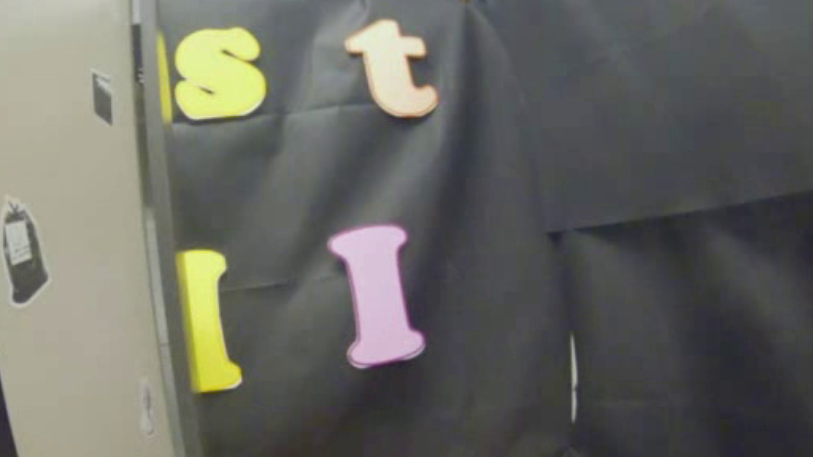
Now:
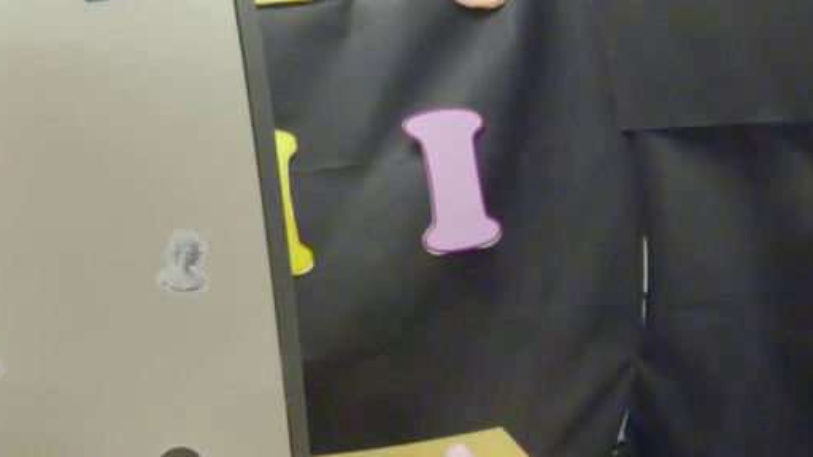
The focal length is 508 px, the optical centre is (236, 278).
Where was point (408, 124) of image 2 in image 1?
[334, 242]
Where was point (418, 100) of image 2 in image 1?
[345, 216]
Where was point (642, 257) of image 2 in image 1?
[569, 354]
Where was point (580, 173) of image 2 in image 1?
[505, 278]
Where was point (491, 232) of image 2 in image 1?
[415, 343]
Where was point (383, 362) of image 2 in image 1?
out of view
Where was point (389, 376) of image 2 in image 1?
out of view
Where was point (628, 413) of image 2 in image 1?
out of view
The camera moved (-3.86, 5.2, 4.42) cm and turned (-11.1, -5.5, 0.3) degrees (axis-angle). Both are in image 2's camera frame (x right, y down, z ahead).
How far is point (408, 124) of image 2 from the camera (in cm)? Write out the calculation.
Same point in image 1: (334, 242)
Lens distortion: too large to triangulate
Estimated depth ≈ 79.7 cm
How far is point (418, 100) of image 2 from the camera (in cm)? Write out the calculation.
Same point in image 1: (345, 216)
Lens distortion: too large to triangulate
Estimated depth ≈ 78.8 cm
